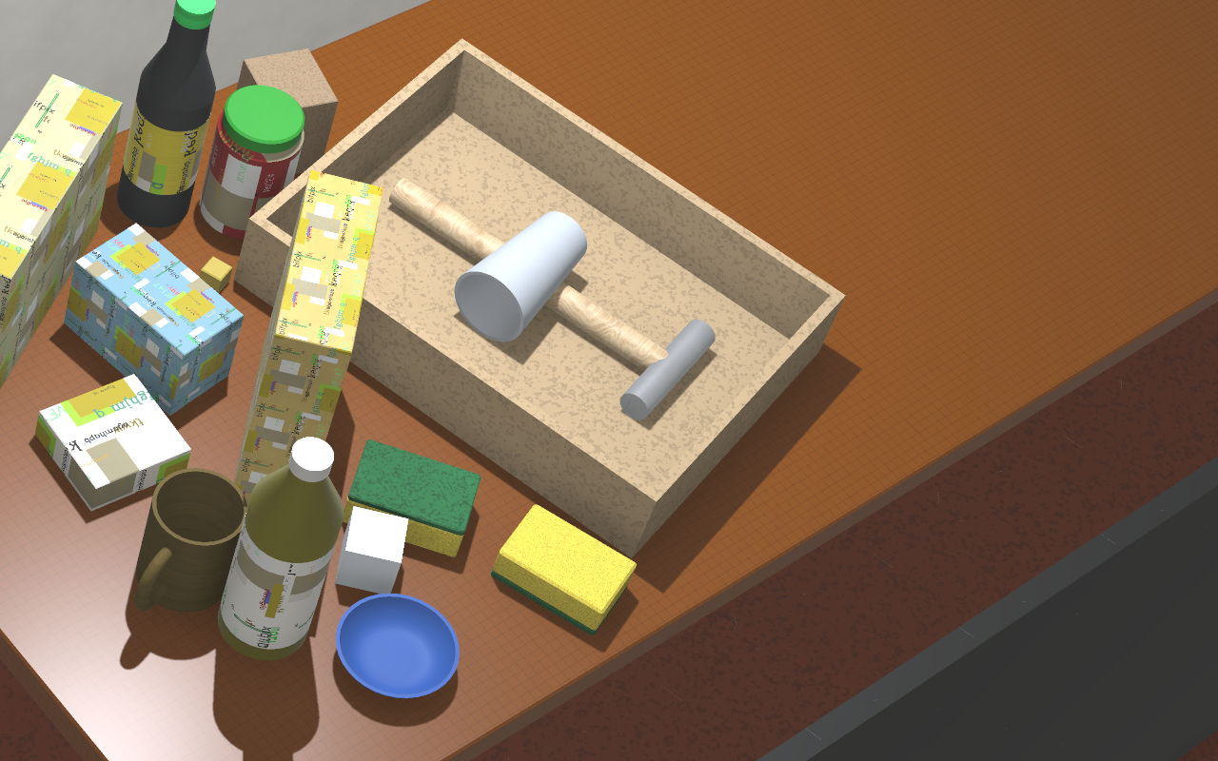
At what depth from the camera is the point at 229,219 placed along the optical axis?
256.9 cm

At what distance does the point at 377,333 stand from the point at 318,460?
315 mm

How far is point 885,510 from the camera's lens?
3395mm

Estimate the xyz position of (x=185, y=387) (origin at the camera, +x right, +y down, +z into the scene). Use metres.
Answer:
(-0.329, 0.006, 2.444)

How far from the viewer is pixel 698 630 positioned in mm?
3228

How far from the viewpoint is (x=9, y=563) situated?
233.3 cm

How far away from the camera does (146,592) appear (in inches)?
89.73

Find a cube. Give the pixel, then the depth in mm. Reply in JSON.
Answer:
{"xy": [371, 551], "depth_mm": 2370}

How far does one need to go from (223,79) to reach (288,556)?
0.988m

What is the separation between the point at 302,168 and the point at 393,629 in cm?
46.7

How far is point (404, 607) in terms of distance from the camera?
238.0 centimetres

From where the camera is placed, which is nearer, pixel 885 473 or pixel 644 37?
pixel 885 473

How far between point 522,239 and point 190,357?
0.320m

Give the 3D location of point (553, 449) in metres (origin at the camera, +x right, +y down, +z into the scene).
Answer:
(-0.043, 0.054, 2.462)

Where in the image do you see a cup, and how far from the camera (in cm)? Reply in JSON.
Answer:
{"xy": [520, 277], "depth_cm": 255.2}

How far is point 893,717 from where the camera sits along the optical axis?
90.15 inches

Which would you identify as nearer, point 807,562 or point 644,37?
point 644,37

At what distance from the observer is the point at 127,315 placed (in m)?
2.425
